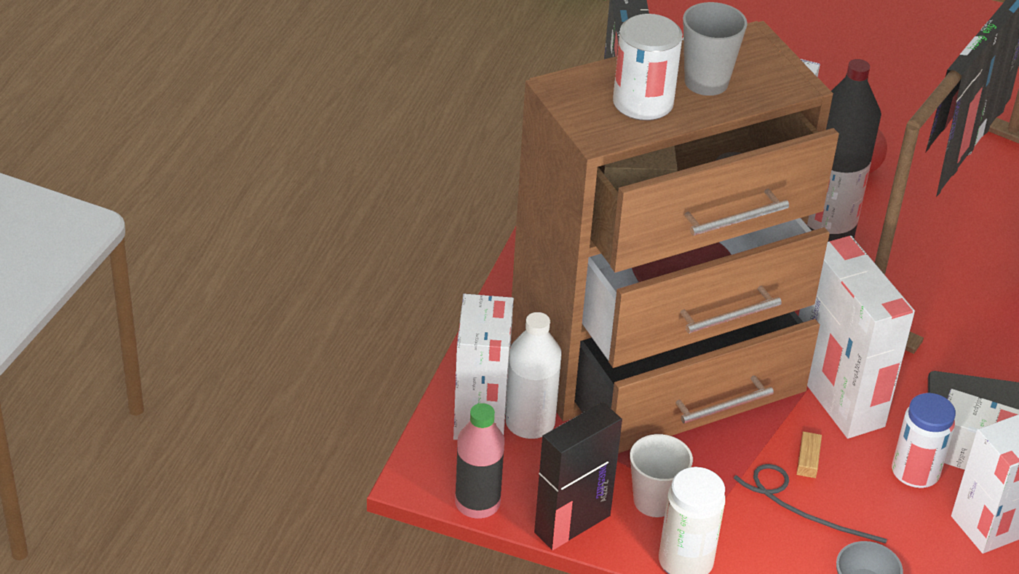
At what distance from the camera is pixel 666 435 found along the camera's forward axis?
250.2 centimetres

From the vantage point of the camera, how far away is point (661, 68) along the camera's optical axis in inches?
91.60

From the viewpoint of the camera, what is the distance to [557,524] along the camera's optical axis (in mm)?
2432

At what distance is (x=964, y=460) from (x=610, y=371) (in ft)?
1.58

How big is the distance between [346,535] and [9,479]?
1.929ft

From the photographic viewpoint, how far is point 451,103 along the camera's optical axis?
14.355 feet

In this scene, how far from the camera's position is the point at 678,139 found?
236.9cm

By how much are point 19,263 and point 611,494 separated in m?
1.25

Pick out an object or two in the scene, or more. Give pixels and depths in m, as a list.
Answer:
- cup (656, 470): 2.533 m
- bottle (533, 379): 2.524 m

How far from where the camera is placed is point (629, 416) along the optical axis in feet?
8.28

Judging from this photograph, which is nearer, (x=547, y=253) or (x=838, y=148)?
(x=547, y=253)

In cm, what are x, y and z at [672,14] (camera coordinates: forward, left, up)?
(333.4, -27.6, 46.1)

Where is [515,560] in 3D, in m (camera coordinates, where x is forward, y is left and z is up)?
(3.427, -0.011, -0.476)

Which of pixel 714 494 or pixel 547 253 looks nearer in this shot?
pixel 714 494

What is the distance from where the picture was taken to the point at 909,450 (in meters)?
2.53

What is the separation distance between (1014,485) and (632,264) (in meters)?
0.54

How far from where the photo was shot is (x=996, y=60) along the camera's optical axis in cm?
275.5

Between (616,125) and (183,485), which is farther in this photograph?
(183,485)
